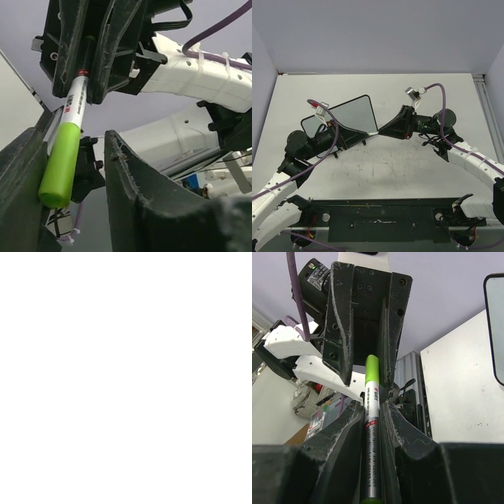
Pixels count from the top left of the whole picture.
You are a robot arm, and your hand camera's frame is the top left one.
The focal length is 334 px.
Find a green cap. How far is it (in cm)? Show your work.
Location: (60, 162)
Edges: (47, 162), (75, 168)
Size in pixels = √((75 − 47)² + (168 − 162)²) = 29 px
True size ≈ 1.1 cm
Depth = focal length × true size / size in pixels = 334 × 1.1 / 29 = 12.7 cm
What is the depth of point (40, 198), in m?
0.118
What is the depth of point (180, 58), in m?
0.393
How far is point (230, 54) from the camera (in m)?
0.755
